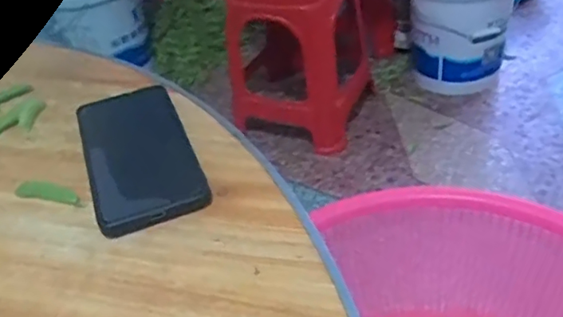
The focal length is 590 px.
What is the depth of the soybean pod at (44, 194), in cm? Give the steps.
Edge pixels: (16, 189), (79, 199)
Actual size across the view ≈ 4.7 cm
Size in the image = √((79 − 16)² + (199 − 189)²) = 64 px
Depth = focal length × actual size ÷ size in the image = 590 × 4.7 ÷ 64 = 43.3 cm
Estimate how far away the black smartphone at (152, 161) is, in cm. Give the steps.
Edge pixels: (114, 96), (158, 222)
Actual size across the view ≈ 10.1 cm
Size in the image = √((158 − 114)² + (222 − 96)²) = 133 px
Depth = focal length × actual size ÷ size in the image = 590 × 10.1 ÷ 133 = 44.8 cm
